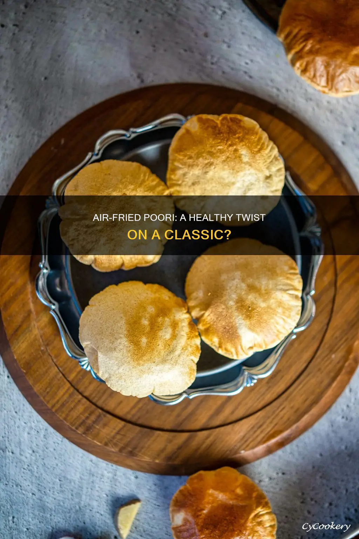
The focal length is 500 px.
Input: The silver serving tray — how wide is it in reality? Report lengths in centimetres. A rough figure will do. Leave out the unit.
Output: 25
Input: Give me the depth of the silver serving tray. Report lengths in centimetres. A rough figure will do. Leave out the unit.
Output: 45
